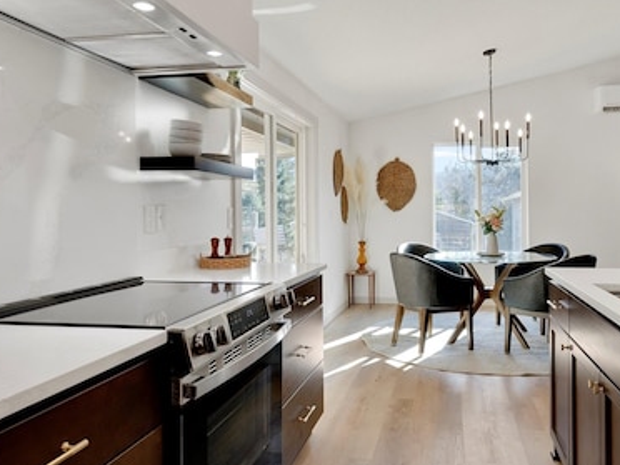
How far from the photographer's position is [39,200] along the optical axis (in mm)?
1653

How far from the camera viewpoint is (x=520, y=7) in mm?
3490

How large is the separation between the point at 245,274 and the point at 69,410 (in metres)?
1.41

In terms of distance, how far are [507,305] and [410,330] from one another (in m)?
1.09

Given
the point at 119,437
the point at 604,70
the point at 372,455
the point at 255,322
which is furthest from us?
the point at 604,70

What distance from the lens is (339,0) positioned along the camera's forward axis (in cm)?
285

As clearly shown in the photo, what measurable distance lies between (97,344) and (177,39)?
1.04 metres

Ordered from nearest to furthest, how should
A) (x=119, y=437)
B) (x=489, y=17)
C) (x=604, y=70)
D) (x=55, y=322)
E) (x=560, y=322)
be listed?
1. (x=119, y=437)
2. (x=55, y=322)
3. (x=560, y=322)
4. (x=489, y=17)
5. (x=604, y=70)

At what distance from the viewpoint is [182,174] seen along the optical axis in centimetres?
243

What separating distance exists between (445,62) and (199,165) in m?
3.17

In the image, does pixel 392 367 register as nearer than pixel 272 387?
No

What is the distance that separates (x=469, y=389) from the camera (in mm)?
3205

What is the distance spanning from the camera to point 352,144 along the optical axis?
6417 millimetres

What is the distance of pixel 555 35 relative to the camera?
425cm

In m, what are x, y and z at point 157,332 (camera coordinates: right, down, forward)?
(-0.34, 0.23, 1.19)

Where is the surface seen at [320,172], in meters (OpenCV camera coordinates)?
(0.13, -0.61, 5.04)

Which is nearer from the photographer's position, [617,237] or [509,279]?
[509,279]

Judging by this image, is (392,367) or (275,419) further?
(392,367)

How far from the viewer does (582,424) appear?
1.68 meters

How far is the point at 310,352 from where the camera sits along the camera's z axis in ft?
8.05

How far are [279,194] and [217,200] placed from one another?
1492mm

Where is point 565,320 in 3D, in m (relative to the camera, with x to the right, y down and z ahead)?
(1.05, 0.36, 1.93)

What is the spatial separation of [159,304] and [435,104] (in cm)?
535
